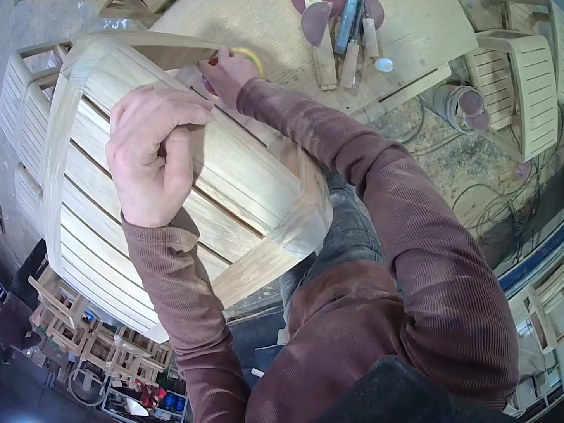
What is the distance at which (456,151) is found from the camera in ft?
3.36

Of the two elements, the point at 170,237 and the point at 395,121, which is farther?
the point at 395,121

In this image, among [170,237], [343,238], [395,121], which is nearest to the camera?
[170,237]

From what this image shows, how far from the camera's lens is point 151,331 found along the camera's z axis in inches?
15.07

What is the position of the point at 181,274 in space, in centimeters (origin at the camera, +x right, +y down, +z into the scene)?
(-9.3, 5.9, 20.2)

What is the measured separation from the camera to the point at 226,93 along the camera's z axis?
324 mm

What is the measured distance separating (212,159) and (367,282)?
0.33 meters

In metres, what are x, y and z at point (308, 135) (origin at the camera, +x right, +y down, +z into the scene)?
(0.031, -0.090, 0.275)

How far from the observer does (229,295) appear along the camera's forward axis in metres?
0.27

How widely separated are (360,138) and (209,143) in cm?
15.9

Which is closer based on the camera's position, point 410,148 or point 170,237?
point 170,237

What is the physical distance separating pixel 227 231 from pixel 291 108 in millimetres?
171

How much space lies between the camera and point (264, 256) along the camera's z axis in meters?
0.22

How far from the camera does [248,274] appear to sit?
0.787 feet

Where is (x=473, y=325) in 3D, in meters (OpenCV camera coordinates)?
(0.117, 0.070, 0.098)

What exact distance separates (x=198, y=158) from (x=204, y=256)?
0.342 feet

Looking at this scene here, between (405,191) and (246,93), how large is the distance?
0.24 metres

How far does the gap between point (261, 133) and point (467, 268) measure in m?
0.45

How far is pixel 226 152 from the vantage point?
17.6 centimetres

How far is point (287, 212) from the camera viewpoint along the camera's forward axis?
20.1 centimetres

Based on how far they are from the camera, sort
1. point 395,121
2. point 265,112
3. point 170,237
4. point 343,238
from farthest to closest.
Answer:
point 395,121 → point 343,238 → point 265,112 → point 170,237

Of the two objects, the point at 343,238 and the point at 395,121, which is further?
the point at 395,121

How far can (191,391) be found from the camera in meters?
0.22
